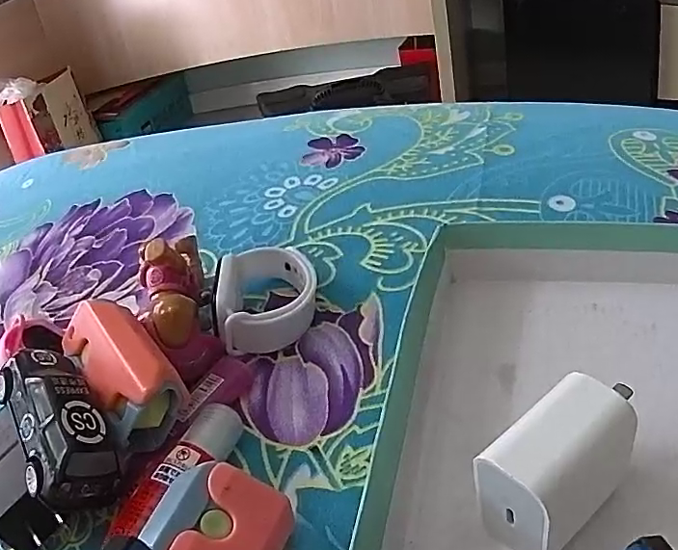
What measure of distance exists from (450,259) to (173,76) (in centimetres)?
167.7

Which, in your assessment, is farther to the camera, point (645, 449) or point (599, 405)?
point (645, 449)

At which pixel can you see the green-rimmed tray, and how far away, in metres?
[377, 484], 0.164 metres

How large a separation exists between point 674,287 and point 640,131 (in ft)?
0.517

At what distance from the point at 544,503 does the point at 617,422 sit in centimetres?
3.3

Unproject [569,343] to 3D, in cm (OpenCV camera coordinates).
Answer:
(9.3, 2.6, 22.4)

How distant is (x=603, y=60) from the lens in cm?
111.2

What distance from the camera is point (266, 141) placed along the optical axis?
43.0cm

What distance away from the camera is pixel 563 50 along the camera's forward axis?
1132 millimetres

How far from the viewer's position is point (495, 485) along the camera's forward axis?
0.146m

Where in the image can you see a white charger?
(555, 465)

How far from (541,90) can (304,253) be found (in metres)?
1.070

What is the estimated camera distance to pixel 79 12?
4.896 ft

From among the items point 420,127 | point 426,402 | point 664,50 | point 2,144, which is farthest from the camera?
point 2,144

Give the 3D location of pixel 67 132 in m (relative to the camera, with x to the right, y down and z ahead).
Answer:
(-0.695, -0.389, 1.387)

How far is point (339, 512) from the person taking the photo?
0.617 ft

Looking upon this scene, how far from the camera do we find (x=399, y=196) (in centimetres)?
33.3

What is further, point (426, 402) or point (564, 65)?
point (564, 65)

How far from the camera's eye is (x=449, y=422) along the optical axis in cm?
20.6

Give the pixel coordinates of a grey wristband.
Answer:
(266,301)
